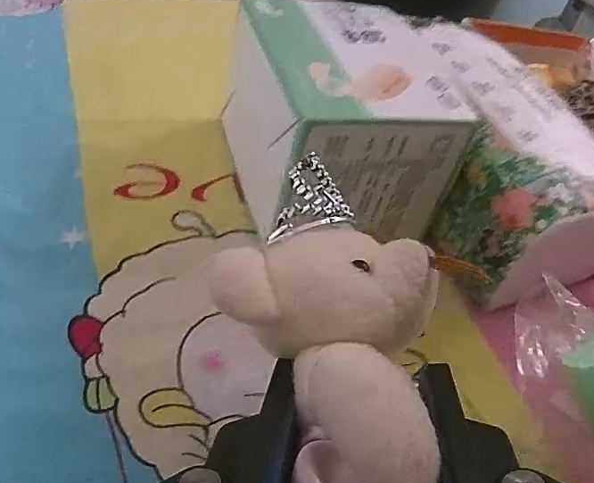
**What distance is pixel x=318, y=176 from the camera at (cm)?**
14.0cm

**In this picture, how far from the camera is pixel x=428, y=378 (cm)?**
10.6cm

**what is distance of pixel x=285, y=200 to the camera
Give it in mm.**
133mm

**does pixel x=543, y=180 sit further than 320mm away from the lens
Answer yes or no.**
no

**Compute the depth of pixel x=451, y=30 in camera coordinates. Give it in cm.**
24.9cm

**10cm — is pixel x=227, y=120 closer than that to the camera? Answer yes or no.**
no

